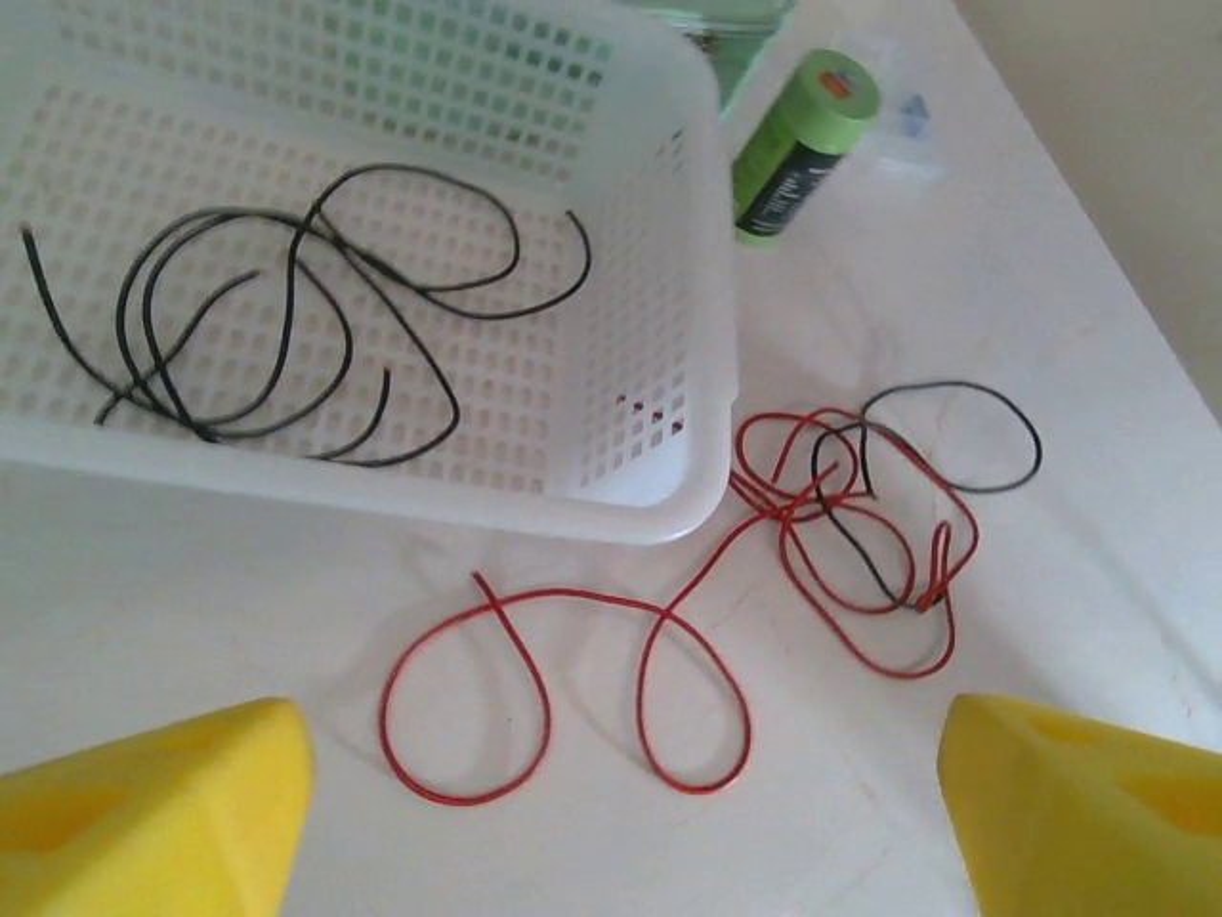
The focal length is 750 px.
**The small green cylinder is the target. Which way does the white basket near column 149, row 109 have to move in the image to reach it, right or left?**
right

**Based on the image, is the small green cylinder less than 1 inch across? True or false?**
false

